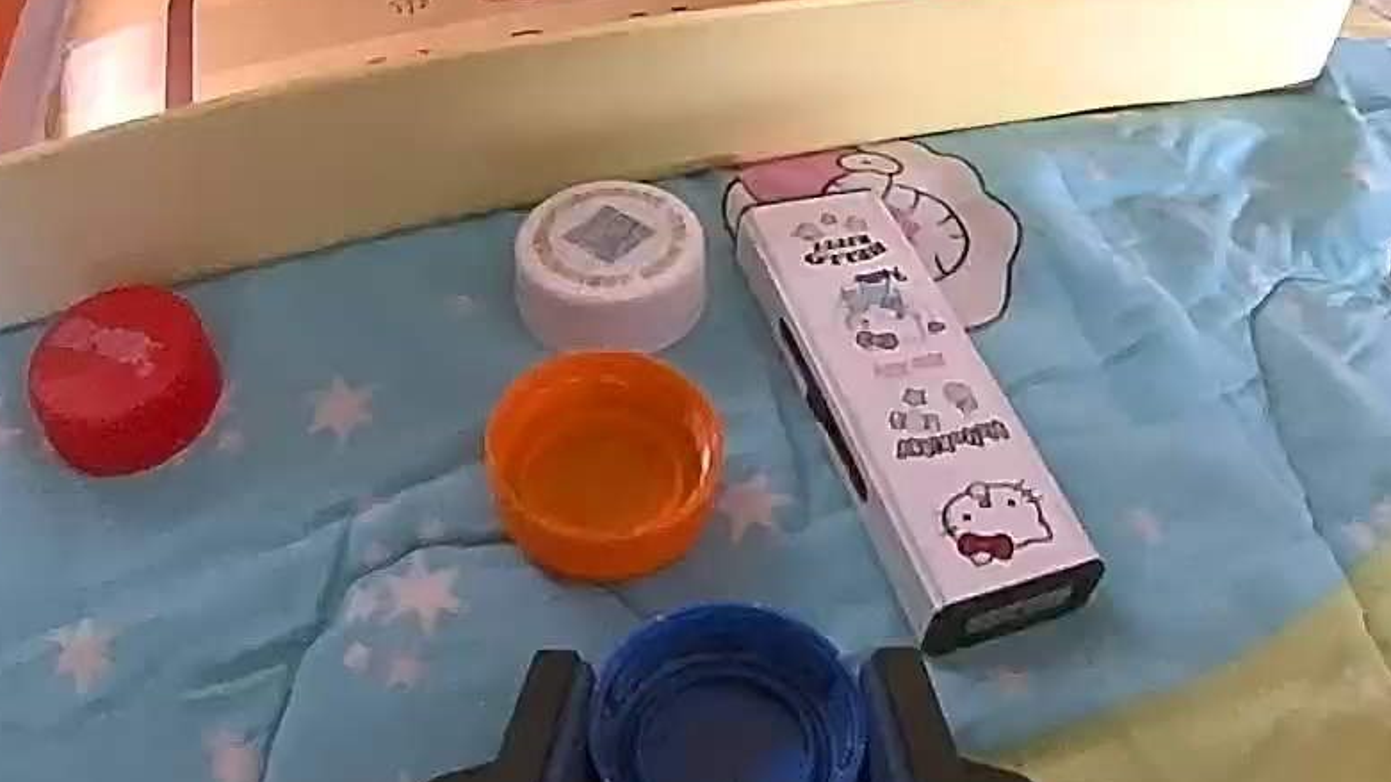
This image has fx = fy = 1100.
Looking at the orange cap located at (599, 444), how wide is it? Round it. Write numbers in words.
Three centimetres
please estimate depth for the orange cap located at (599, 444)
Round it. Write numbers in words.
Fourteen centimetres
From the camera, how far is the red disc? Round it. Write numbers in words.
Fourteen centimetres
